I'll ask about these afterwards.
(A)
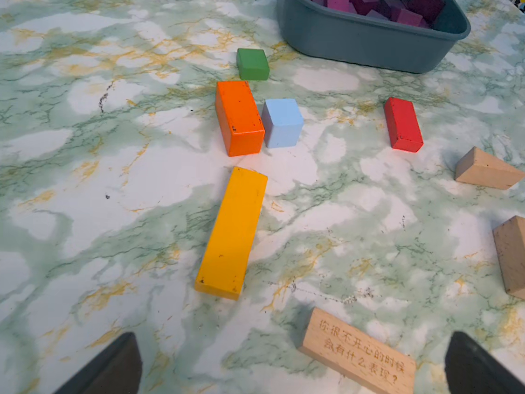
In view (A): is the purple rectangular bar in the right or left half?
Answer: right
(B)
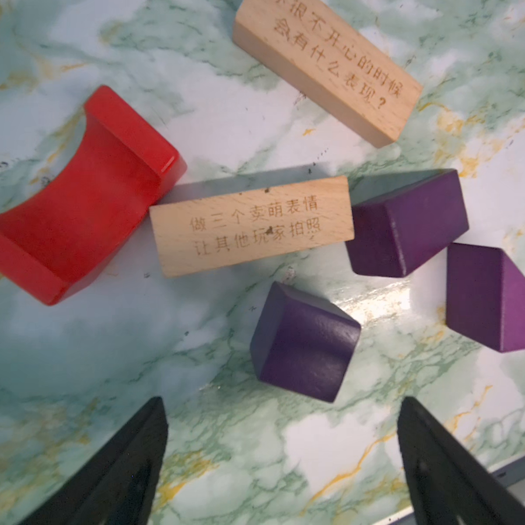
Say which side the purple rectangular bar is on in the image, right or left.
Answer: right
